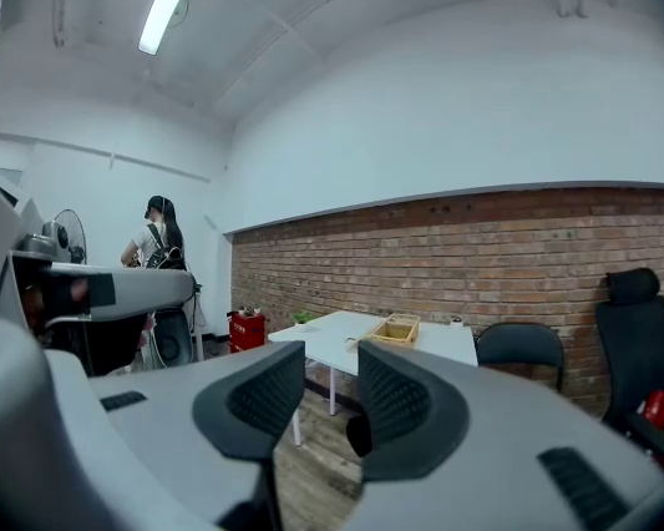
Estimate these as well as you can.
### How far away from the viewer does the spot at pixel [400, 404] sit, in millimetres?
73

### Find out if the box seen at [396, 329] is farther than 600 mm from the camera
Yes.

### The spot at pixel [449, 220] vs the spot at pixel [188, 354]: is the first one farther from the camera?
No.

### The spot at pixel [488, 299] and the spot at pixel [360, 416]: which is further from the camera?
spot at pixel [360, 416]

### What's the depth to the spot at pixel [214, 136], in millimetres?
1978

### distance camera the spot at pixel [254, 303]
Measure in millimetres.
1852

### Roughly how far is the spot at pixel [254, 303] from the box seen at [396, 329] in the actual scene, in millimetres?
1544

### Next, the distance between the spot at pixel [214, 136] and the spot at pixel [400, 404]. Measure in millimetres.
3092

